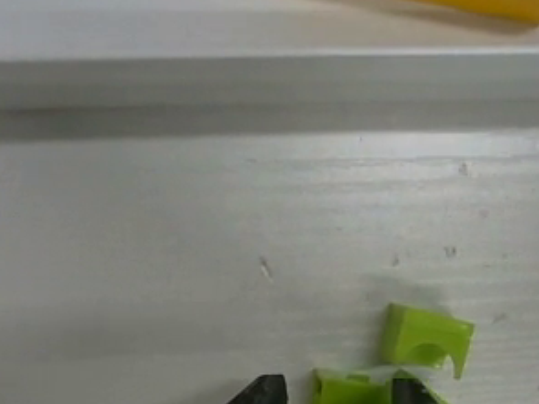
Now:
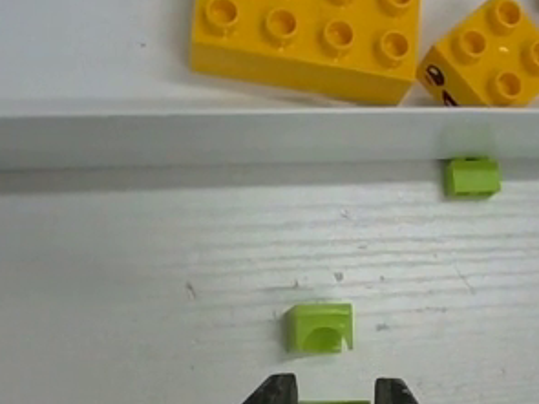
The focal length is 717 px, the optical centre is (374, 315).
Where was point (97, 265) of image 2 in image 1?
[151, 235]
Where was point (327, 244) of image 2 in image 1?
[439, 209]
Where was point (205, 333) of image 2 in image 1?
[282, 321]
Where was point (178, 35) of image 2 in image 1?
out of view
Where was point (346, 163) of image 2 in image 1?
[469, 101]
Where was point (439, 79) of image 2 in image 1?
out of view
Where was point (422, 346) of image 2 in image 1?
out of view
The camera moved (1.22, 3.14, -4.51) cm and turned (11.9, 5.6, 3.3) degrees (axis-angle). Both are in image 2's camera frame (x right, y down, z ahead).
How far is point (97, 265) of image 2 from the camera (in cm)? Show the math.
In image 1: (151, 235)
Lens distortion: small
With the camera's turn undone = (151, 235) rotated by (-11.9, -5.6, -3.3) degrees = (71, 400)
Disparity in y = 400 - 265 = 135 px
Pixels from centre = 400 - 315 = 85 px
Depth = (focal length × move down - pixels from centre × move ahead) / disparity = (717 × 3.14 - 85 × (-4.51)) / 135 = (2251.38 - (-383.35)) / 135 = 2634.73 / 135 = 19.5 cm
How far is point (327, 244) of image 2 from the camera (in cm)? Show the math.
In image 1: (439, 209)
Lens distortion: small
With the camera's turn undone = (439, 209) rotated by (-11.9, -5.6, -3.3) degrees = (366, 357)
Disparity in y = 357 - 244 = 113 px
Pixels from centre = 357 - 315 = 42 px
Depth = (focal length × move down - pixels from centre × move ahead) / disparity = (717 × 3.14 - 42 × (-4.51)) / 113 = (2251.38 - (-189.42)) / 113 = 2440.8 / 113 = 21.6 cm
